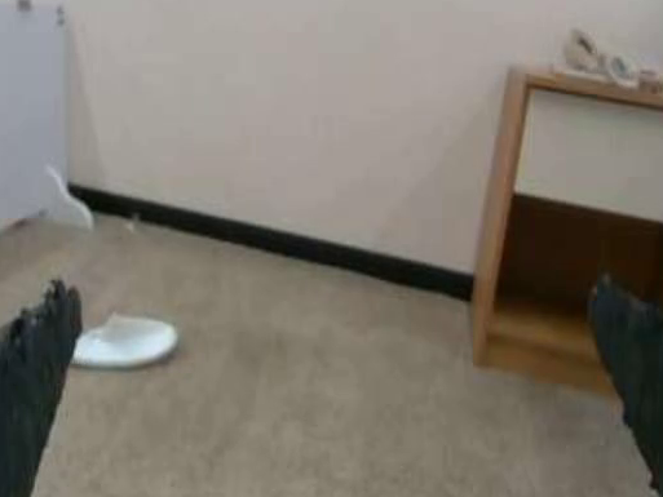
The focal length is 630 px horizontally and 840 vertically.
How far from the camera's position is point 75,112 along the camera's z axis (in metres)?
1.677

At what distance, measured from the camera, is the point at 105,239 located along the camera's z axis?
1558 mm

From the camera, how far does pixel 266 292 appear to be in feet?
4.731

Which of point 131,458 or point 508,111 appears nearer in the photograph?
point 131,458

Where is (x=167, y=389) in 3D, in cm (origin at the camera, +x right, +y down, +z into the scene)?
(-27.9, 18.0, 104.1)

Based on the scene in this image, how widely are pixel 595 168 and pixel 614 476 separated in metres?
0.420

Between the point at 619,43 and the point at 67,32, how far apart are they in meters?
1.345

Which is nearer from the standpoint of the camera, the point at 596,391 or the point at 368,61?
the point at 596,391

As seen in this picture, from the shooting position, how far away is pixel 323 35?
153.9 cm

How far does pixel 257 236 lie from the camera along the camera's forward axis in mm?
1659

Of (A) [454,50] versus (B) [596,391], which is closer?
(B) [596,391]

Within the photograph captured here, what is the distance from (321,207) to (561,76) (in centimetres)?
63.2

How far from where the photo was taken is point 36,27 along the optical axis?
1.521m

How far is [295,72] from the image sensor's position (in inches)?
61.60

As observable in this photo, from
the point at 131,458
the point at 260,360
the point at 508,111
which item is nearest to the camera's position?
the point at 131,458

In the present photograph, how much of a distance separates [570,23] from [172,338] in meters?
1.011

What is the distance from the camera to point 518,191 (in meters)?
1.226

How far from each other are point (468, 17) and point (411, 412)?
73.8 centimetres

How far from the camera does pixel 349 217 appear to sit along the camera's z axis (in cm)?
159.9

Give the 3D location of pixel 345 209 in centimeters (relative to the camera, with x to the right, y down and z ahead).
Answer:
(3.4, -7.1, 159.7)

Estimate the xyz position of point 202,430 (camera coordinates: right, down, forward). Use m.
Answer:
(-0.203, 0.214, 0.961)

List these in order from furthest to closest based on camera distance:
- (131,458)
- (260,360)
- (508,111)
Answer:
(508,111) > (260,360) > (131,458)

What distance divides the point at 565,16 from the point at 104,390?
3.753ft
